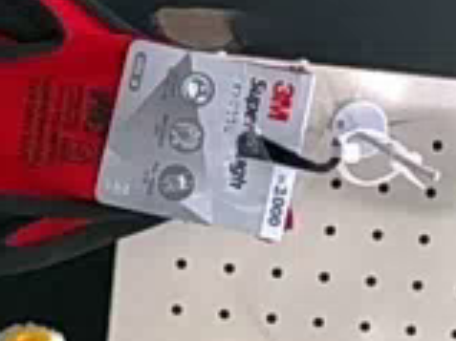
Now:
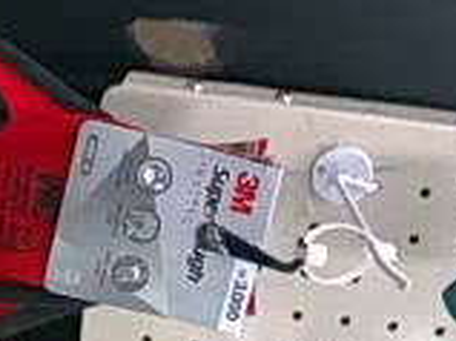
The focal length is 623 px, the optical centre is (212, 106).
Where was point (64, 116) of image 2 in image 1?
[114, 36]
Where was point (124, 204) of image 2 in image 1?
[170, 116]
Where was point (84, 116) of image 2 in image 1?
[132, 36]
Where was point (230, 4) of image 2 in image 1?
out of view
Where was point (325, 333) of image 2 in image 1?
[352, 295]
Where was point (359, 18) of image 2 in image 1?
out of view
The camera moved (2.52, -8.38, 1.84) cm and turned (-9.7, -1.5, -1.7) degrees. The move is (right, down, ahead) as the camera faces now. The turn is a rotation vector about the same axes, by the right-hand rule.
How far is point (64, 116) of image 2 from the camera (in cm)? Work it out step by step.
Match in image 1: (114, 36)
Lens distortion: small
Corrected for the turn = (114, 36) rotated by (9.7, 1.5, 1.7) degrees = (131, -76)
Shift in y = -76 - 116 = -192 px
Pixels from centre = -76 - 106 = -182 px
Depth = (focal length * move down - pixels from centre * move ahead) / shift = (623 * (-8.38) - (-182) * 1.84) / (-192) = (-5220.74 - (-334.88)) / (-192) = -4885.86 / (-192) = 25.4 cm
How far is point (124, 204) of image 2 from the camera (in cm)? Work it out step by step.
Match in image 1: (170, 116)
Lens distortion: small
Corrected for the turn = (170, 116) rotated by (9.7, 1.5, 1.7) degrees = (187, 9)
Shift in y = 9 - 204 = -195 px
Pixels from centre = 9 - 106 = -97 px
Depth = (focal length * move down - pixels from centre * move ahead) / shift = (623 * (-8.38) - (-97) * 1.84) / (-195) = (-5220.74 - (-178.48)) / (-195) = -5042.26 / (-195) = 25.9 cm
